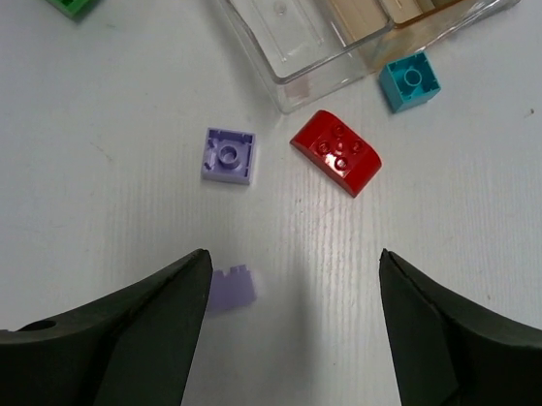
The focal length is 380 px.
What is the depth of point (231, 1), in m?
0.285
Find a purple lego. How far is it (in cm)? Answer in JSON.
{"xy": [229, 149], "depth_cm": 25.7}
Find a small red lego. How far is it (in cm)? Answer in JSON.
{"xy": [326, 140], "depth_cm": 26.5}
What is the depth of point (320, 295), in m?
0.270
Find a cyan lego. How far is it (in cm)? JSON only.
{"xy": [408, 80], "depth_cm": 28.4}
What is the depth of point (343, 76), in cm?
26.9
